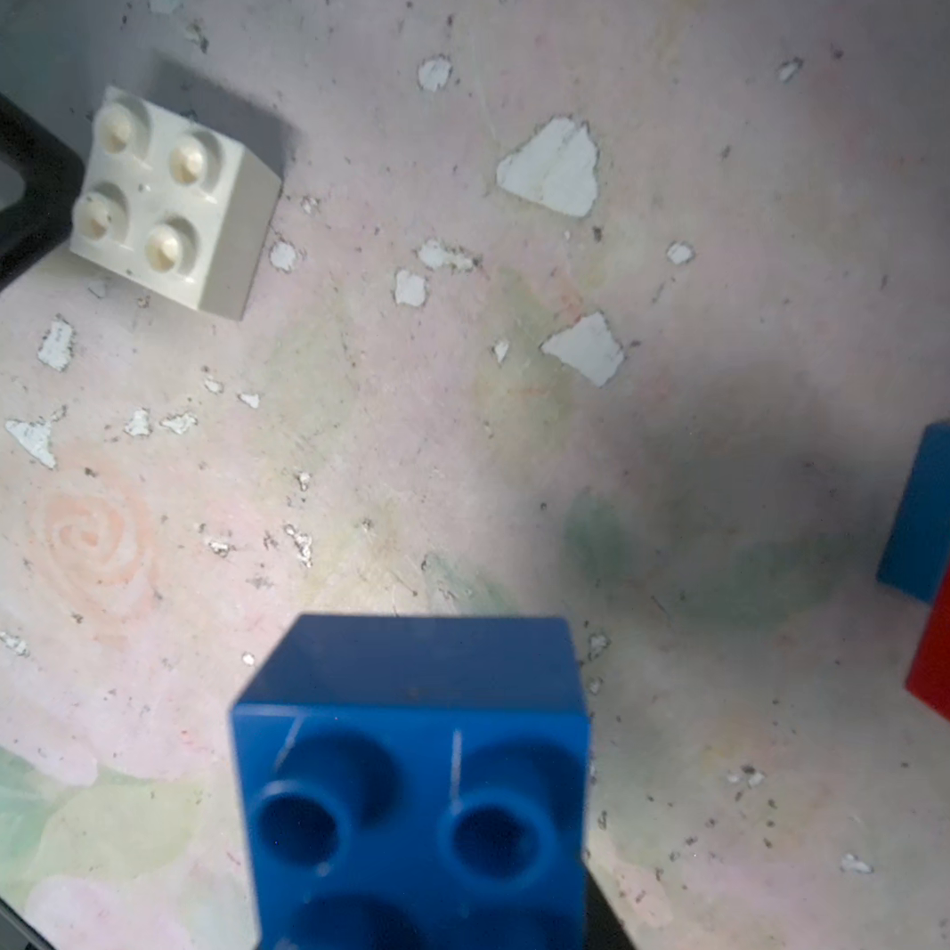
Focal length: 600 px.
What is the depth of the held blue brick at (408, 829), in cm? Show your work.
Actual span ≈ 3.2 cm
Endpoints: (245, 827), (583, 832)
Span in the image = √((583 - 245)² + (832 - 827)²) = 338 px
Distance from the camera = focal length × actual span / span in the image = 600 × 3.2 / 338 = 5.7 cm
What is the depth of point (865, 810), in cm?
13.9
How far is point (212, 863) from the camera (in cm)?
17.2
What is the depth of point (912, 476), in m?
0.125
